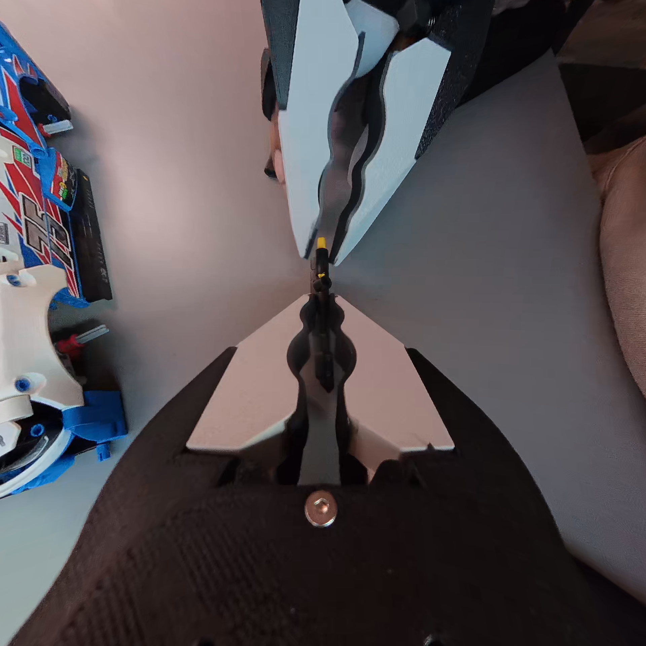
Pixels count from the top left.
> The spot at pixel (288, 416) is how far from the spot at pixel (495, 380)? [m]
Roughly 0.136 m.
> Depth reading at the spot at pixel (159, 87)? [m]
About 0.211 m from the camera.
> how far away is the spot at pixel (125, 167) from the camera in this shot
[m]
0.190 m.
